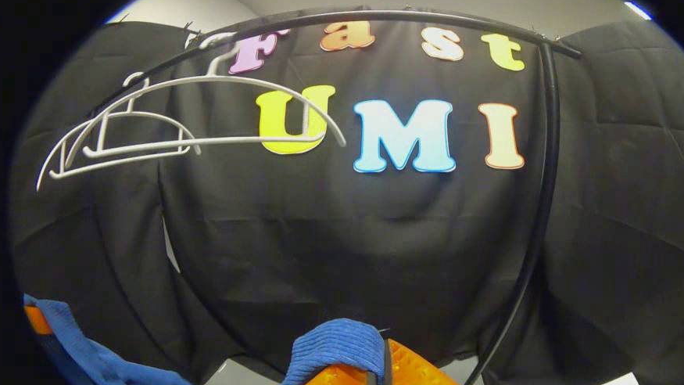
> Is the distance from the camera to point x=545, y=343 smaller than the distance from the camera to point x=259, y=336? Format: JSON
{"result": true}
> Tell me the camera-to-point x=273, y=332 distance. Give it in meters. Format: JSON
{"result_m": 0.949}
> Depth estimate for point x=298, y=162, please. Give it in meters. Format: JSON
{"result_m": 0.931}
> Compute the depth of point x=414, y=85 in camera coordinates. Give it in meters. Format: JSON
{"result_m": 0.880}
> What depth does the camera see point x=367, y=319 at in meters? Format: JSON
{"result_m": 0.919}
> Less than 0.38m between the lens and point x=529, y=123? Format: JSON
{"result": false}
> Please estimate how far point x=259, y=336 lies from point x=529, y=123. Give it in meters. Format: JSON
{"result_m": 1.631}
